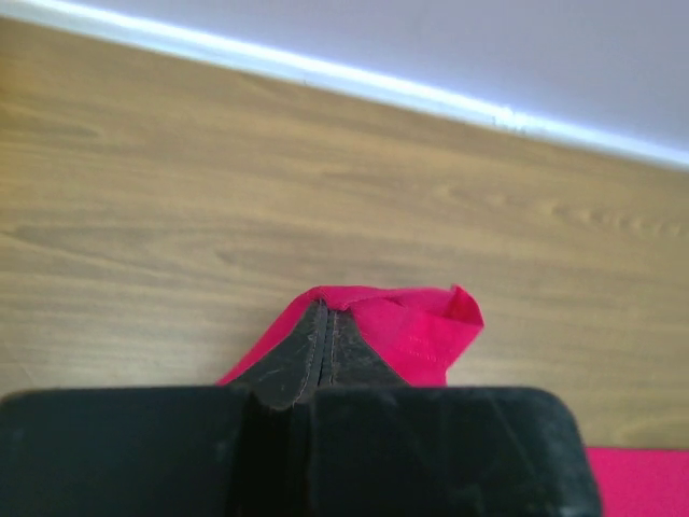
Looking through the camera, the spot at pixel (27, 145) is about 26.1 cm away.
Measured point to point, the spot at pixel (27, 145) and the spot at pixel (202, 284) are 14.0 cm apart.
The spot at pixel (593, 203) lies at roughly 35.1 cm from the camera.
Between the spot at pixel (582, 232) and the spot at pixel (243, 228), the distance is 26.8 cm.
